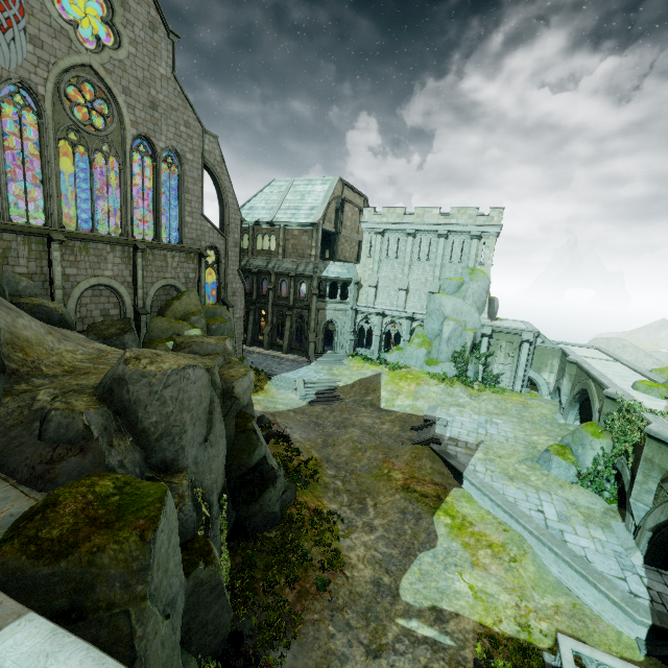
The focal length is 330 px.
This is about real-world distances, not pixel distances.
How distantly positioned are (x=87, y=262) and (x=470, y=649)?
2569 cm

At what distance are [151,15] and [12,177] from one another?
28.5 m

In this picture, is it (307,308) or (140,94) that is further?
(307,308)

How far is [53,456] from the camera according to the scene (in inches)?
291

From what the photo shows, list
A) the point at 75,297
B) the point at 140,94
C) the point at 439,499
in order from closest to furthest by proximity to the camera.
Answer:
the point at 439,499 → the point at 75,297 → the point at 140,94

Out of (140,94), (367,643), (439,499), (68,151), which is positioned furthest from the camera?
(68,151)

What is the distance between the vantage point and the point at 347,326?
126ft

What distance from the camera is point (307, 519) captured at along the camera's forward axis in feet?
48.5

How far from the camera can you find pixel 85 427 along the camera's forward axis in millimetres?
7715

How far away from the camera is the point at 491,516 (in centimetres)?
1579

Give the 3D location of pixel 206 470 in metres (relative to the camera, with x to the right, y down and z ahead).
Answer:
(-3.88, 4.13, 10.12)

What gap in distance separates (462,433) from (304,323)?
2057 cm

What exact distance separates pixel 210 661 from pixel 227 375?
7971 mm

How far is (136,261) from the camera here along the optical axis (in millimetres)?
22641

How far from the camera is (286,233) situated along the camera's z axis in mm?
38000

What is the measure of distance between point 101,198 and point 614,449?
134 feet

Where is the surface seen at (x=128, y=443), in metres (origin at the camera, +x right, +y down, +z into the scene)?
(-5.16, 2.74, 8.40)

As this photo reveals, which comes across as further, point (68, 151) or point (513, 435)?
point (68, 151)

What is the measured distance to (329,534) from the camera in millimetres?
14211

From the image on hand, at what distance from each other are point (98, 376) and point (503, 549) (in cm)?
1696

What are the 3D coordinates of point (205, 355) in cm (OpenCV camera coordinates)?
(-585, 97, 1515)

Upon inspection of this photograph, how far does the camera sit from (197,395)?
31.9 ft

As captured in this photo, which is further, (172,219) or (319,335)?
(319,335)
